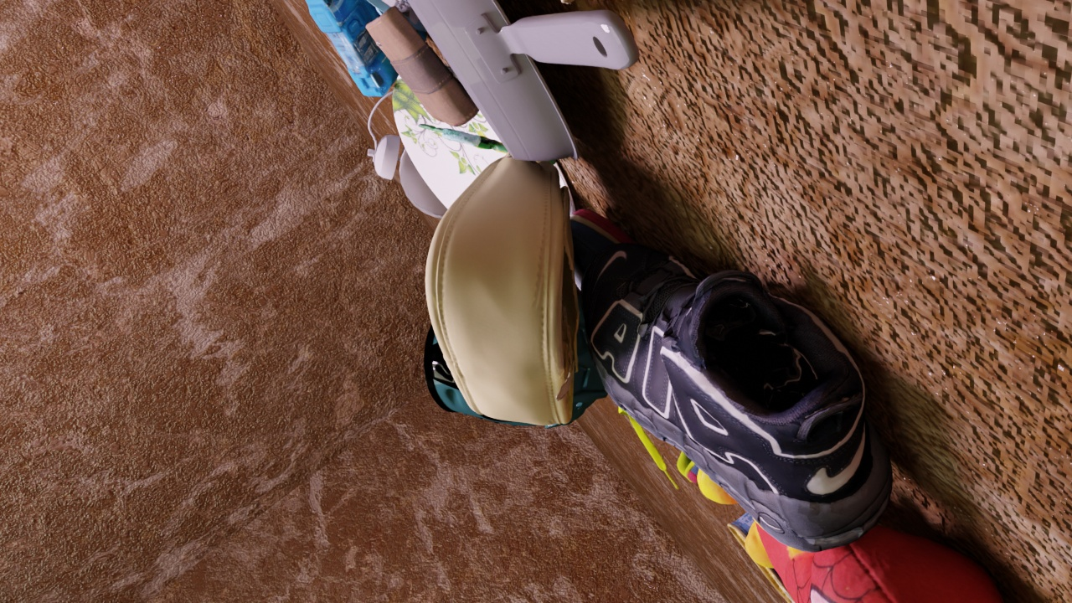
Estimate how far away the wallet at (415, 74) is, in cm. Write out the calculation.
Edge pixels: (380, 15), (464, 123)
Real size ≈ 10.9 cm
Apparent size = sqrt((464 - 380)^2 + (123 - 15)^2) = 137 px
Focal length ≈ 770 px
Depth = focal length * real size / apparent size = 770 * 10.9 / 137 = 61.3 cm
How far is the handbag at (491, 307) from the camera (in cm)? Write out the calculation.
Edge pixels: (505, 156), (526, 423)
Real size ≈ 20.0 cm
Apparent size = sqrt((526 - 505)^2 + (423 - 156)^2) = 268 px
Depth = focal length * real size / apparent size = 770 * 20.0 / 268 = 57.5 cm
